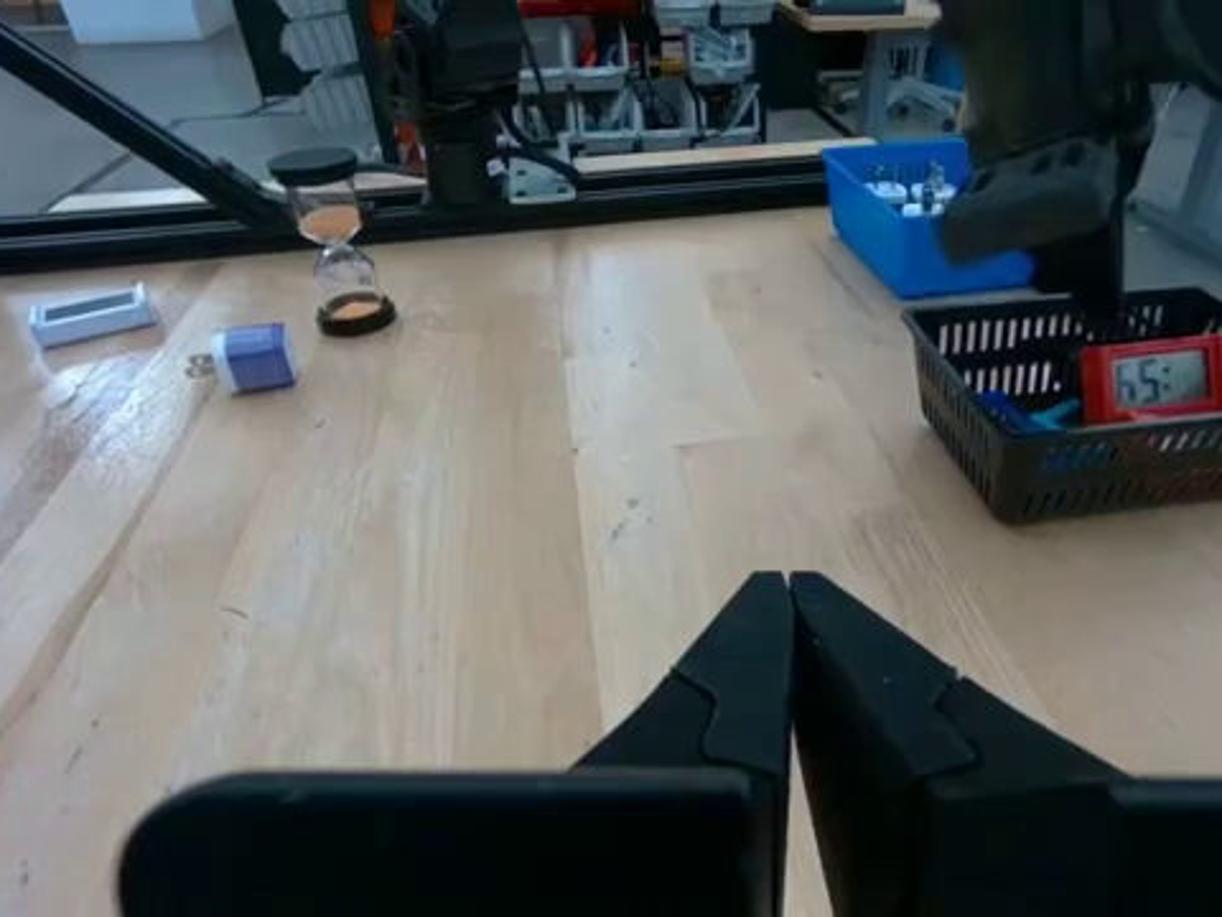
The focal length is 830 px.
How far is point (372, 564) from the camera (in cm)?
32.9
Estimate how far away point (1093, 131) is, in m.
0.306
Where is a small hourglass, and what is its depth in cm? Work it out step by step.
Pixel: (311, 174)
Endpoints: (309, 151), (366, 331)
Apparent size = sqrt((366 - 309)^2 + (331 - 151)^2) = 189 px
Physical size: about 10.3 cm
Distance from the camera = focal length * physical size / apparent size = 830 * 10.3 / 189 = 45.2 cm
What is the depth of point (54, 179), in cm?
295.1
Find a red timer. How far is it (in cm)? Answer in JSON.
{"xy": [1154, 378], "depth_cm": 35.5}
